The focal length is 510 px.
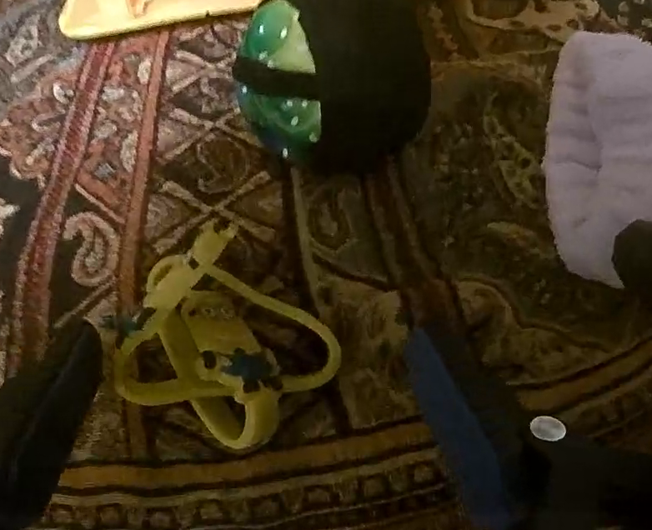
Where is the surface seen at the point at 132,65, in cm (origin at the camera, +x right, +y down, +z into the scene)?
(-8.5, -8.8, 20.4)

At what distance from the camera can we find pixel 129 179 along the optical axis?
0.546 ft

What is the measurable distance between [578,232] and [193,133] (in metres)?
0.135

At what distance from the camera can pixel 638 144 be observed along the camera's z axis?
133 mm

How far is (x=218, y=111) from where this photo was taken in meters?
0.185

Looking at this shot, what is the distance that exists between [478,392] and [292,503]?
2.11 inches

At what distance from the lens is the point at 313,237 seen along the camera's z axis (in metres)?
0.154

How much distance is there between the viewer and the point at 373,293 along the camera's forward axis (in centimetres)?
14.4

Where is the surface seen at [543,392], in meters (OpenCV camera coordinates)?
(0.059, 0.035, 0.127)

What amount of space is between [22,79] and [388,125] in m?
0.178

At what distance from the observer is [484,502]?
7.3cm

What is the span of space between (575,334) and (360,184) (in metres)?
0.083

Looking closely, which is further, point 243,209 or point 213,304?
point 243,209

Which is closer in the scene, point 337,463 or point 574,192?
point 337,463

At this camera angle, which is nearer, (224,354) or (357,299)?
(224,354)

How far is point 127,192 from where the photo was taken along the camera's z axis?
163mm

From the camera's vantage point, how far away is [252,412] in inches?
4.29

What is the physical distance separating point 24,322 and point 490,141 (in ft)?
0.553

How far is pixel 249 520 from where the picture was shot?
0.358ft

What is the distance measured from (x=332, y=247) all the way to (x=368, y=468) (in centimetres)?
6.5

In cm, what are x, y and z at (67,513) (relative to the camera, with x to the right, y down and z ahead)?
(-6.1, 6.5, 10.5)
